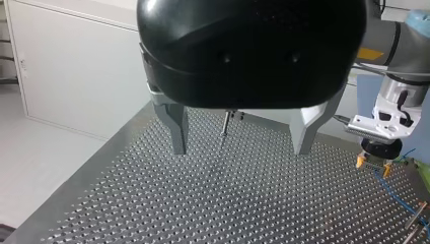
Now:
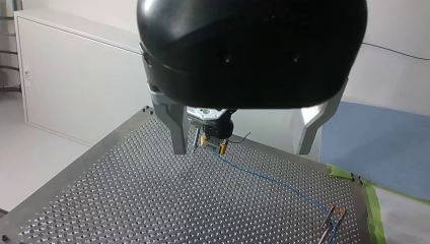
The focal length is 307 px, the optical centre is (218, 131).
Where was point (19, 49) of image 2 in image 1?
[12, 36]
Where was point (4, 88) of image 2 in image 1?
[0, 81]
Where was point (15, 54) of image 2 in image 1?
[8, 42]
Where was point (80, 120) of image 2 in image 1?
[84, 111]
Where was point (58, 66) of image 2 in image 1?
[56, 53]
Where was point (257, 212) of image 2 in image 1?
[311, 210]
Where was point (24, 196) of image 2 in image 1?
[31, 196]
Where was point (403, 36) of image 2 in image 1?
out of view
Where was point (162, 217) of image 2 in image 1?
[203, 223]
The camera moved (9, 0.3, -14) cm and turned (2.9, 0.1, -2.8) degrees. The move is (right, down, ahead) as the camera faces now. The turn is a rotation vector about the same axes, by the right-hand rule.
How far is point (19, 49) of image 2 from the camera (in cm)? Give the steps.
Same point in image 1: (12, 36)
Lens distortion: small
Corrected for the turn = (12, 36) rotated by (-2.9, -0.1, 2.8) degrees = (19, 43)
Shift in y = 43 - 49 = -6 px, too small to triangulate
Estimated depth ≈ 177.6 cm
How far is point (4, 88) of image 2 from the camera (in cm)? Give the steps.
Same point in image 1: (0, 81)
Lens distortion: small
Corrected for the turn = (0, 81) rotated by (-2.9, -0.1, 2.8) degrees = (3, 86)
Shift in y = 86 - 88 = -2 px, too small to triangulate
Estimated depth ≈ 217.9 cm
